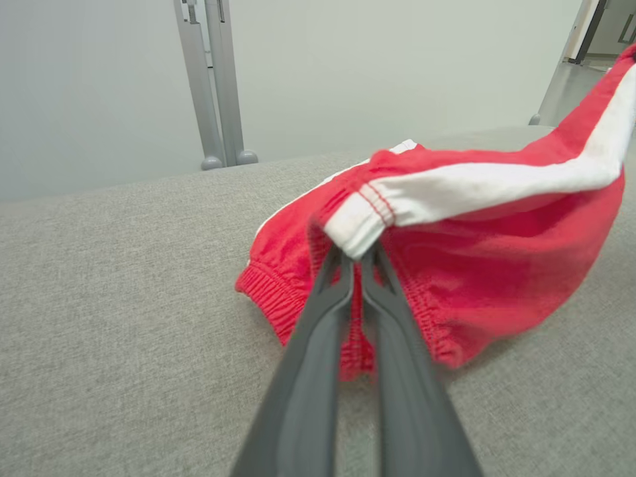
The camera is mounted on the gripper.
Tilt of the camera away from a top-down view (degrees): 50
